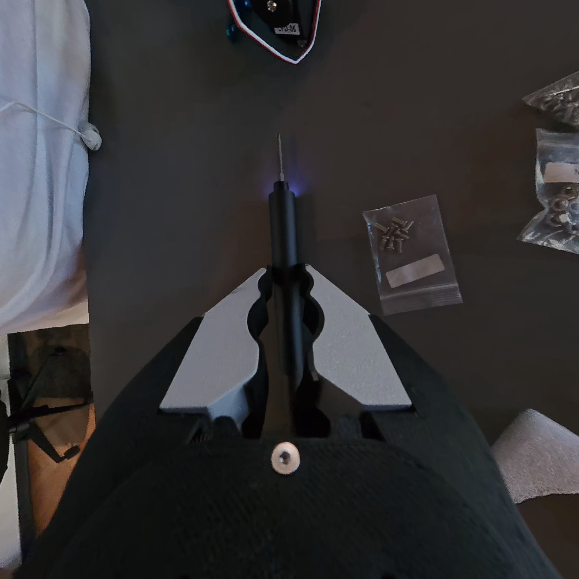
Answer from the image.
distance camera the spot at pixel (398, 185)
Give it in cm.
Looks like 14.3 cm.
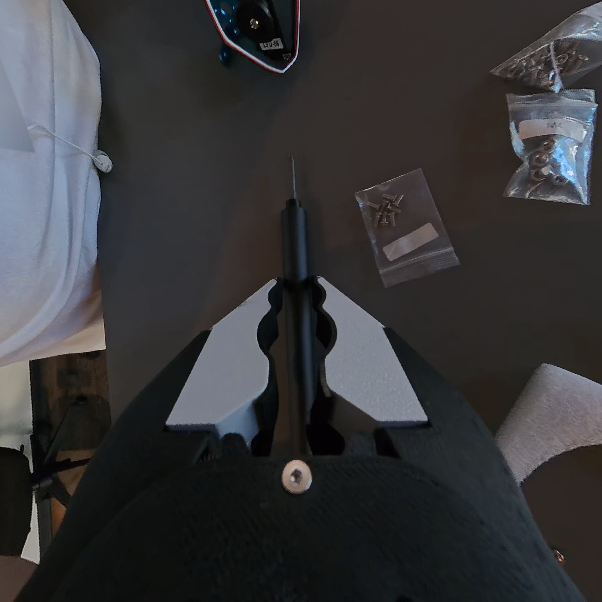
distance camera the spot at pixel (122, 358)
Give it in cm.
Looks like 20.2 cm.
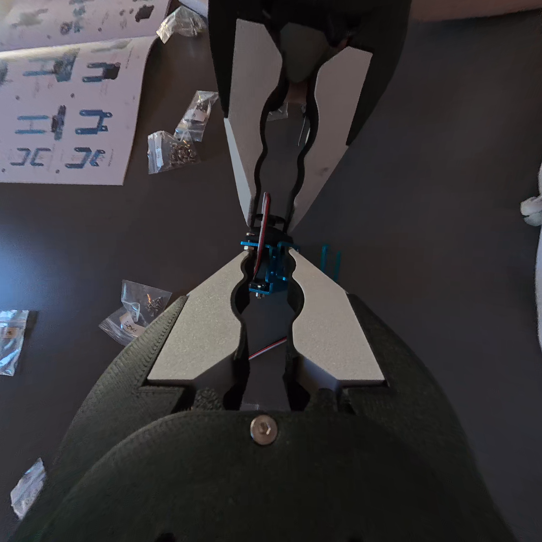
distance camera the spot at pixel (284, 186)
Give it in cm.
Looks like 21.4 cm.
